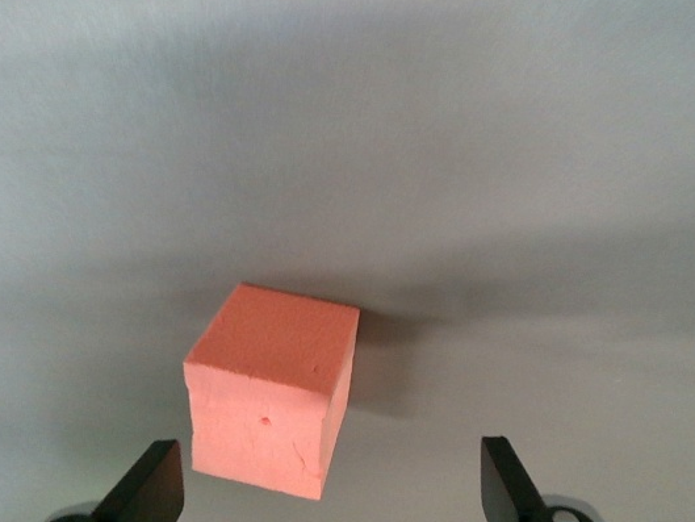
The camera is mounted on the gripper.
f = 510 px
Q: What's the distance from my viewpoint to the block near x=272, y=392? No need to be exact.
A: 7 inches
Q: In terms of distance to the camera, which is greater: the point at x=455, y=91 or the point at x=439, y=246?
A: the point at x=439, y=246
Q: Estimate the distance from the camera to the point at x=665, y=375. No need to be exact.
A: 9 inches
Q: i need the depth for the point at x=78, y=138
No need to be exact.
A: 9 inches
